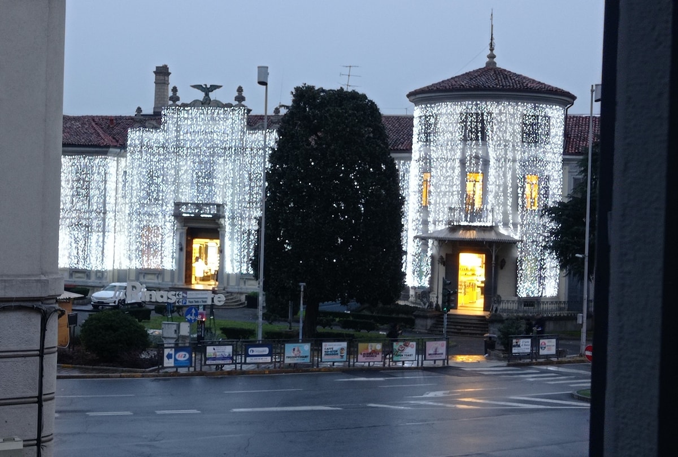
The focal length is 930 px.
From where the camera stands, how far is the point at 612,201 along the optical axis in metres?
1.97

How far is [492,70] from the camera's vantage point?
176 ft

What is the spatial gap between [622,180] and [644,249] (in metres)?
0.15

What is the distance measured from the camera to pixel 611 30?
236cm

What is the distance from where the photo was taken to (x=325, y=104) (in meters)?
41.2

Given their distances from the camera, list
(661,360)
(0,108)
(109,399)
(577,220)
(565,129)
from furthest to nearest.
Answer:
(565,129) → (577,220) → (109,399) → (0,108) → (661,360)

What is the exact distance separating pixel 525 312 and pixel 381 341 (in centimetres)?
1744

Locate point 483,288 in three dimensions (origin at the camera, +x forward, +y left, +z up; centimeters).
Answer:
(5103, -793, -331)

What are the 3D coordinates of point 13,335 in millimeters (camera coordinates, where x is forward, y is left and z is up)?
(9047, 3156, -1036)

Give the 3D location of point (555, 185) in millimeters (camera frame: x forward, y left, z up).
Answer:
(52250, -12113, 2438)

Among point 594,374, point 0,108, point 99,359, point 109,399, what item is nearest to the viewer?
point 594,374

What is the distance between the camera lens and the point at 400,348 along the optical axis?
35094 millimetres

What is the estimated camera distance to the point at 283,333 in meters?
42.4

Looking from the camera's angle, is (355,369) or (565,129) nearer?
(355,369)

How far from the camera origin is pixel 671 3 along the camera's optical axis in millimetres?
1840

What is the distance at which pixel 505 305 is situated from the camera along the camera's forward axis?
1970 inches

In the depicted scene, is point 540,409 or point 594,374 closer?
point 594,374

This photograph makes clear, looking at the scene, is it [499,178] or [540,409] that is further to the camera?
[499,178]

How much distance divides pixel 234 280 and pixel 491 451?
139 ft

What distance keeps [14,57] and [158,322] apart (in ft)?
129

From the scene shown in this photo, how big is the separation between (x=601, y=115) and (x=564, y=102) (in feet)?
170

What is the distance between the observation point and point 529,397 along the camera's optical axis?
27.5 m

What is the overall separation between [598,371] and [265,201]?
37.3m
